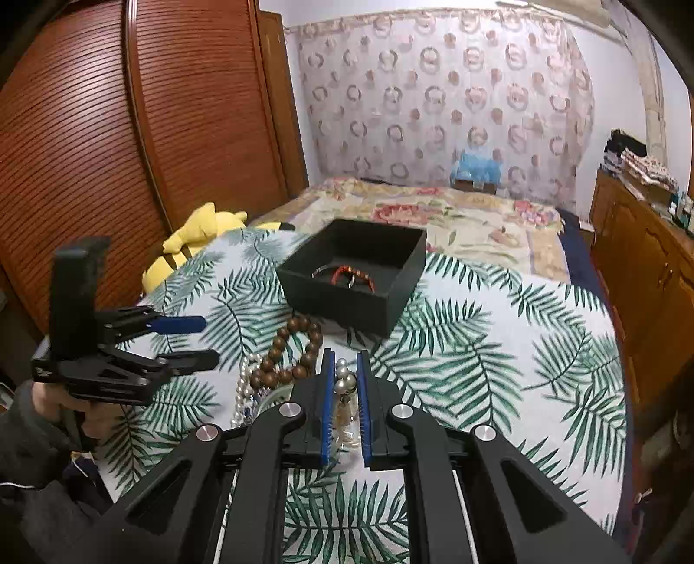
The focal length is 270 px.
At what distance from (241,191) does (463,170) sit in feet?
4.985

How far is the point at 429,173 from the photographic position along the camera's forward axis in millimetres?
1879

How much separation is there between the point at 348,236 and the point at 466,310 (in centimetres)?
18.0

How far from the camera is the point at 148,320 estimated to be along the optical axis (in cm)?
20.7

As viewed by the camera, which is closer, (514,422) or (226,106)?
(514,422)

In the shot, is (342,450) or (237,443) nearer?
(237,443)

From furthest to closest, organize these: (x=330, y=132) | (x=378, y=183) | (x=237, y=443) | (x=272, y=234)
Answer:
(x=330, y=132)
(x=378, y=183)
(x=272, y=234)
(x=237, y=443)

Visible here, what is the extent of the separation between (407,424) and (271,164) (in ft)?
4.833

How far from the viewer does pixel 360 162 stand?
2.083 m

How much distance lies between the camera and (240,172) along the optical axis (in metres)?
1.120

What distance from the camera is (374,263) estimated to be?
35.3cm

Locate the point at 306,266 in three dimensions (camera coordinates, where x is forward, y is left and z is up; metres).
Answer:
(0.322, 0.048, 0.032)

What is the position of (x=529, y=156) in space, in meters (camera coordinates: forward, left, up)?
(1.383, -1.311, 0.970)

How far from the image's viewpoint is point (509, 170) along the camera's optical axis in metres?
1.534

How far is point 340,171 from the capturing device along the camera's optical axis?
2225 millimetres

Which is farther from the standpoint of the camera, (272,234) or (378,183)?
(378,183)

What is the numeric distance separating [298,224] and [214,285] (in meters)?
0.761

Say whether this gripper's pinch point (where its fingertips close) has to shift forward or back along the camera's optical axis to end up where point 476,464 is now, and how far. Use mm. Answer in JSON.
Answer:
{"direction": "back", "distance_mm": 74}

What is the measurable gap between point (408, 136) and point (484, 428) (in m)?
2.144

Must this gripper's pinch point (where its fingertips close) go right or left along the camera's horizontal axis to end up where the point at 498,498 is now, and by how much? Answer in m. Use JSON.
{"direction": "right", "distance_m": 0.034}

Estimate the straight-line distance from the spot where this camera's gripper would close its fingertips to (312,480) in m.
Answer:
0.111

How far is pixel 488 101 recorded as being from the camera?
51.70 inches

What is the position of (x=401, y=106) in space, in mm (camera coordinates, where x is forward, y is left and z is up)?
(1624, -419, 1398)

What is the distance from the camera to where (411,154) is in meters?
1.844

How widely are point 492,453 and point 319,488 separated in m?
0.155

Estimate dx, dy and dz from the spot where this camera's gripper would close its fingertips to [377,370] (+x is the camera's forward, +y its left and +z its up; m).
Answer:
(0.104, -0.027, -0.034)

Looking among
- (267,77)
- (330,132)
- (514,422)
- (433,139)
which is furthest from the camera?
(330,132)
